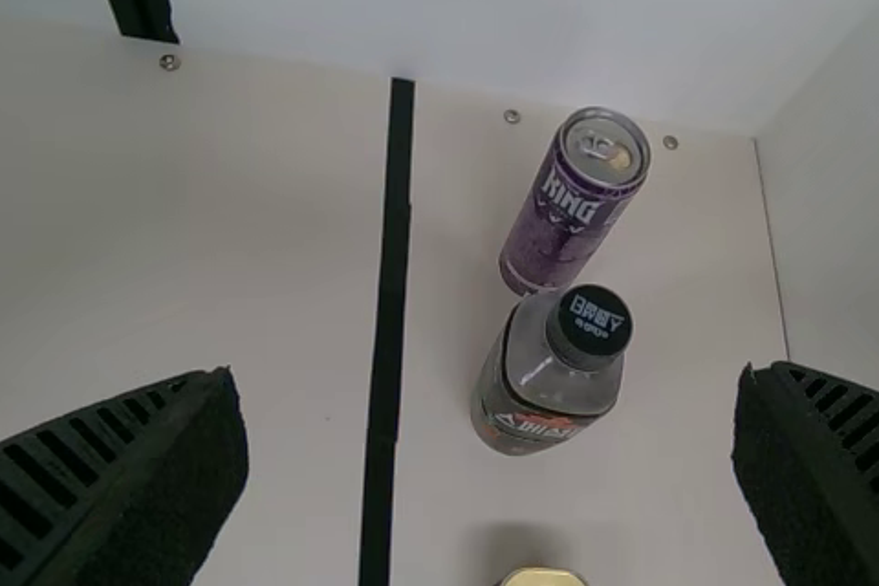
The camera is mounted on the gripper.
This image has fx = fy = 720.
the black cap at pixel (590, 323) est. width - 4 centimetres
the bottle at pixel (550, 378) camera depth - 37 centimetres
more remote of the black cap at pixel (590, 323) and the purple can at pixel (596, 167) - the purple can
